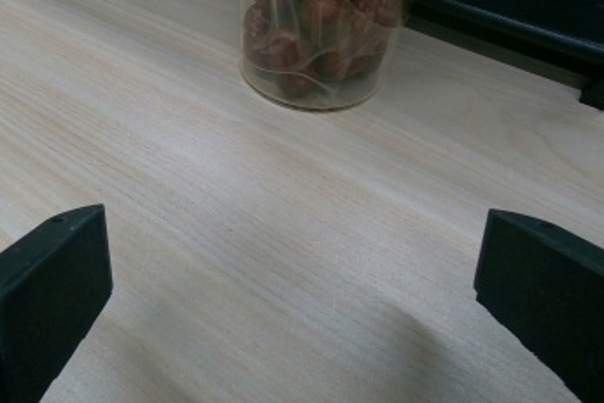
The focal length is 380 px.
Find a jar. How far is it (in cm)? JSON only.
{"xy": [321, 27], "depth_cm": 12.7}
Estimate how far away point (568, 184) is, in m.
0.137
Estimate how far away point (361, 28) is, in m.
0.128
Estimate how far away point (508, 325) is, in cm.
8.0
